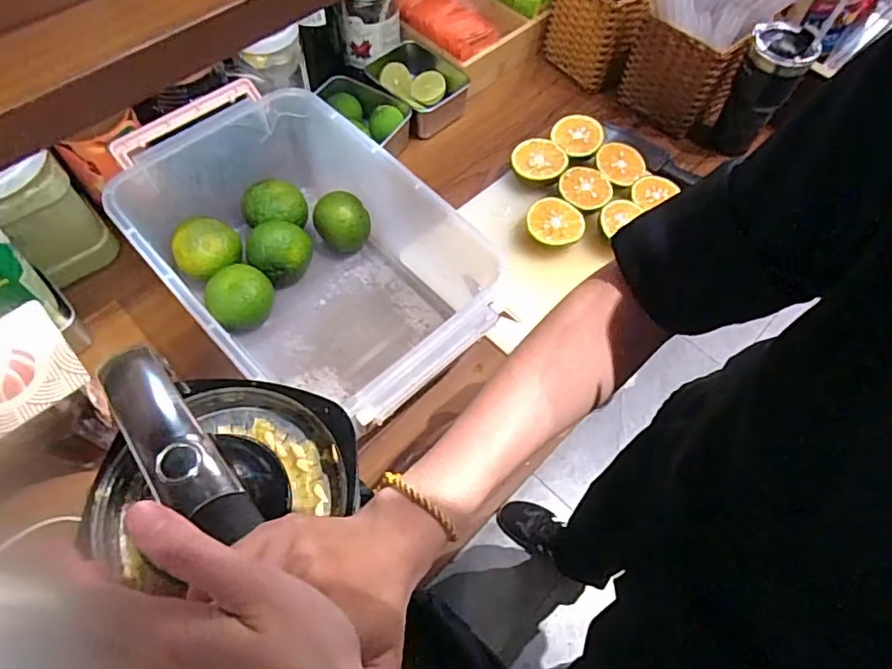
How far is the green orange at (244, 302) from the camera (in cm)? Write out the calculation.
Endpoints: (204, 297), (275, 297)
Real span ≈ 8.0 cm
Span in pixels = 275 - 204 = 71 px
Focal length ≈ 560 px
Depth = focal length * real span / span in pixels = 560 * 8.0 / 71 = 63.1 cm
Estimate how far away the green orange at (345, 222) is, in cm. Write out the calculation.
Endpoints: (341, 190), (341, 254)
Real span ≈ 7.7 cm
Span in pixels = 254 - 190 = 64 px
Depth = focal length * real span / span in pixels = 560 * 7.7 / 64 = 67.4 cm
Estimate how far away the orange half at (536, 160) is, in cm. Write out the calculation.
Endpoints: (510, 160), (569, 160)
Real span ≈ 7.9 cm
Span in pixels = 569 - 510 = 59 px
Depth = focal length * real span / span in pixels = 560 * 7.9 / 59 = 75.0 cm
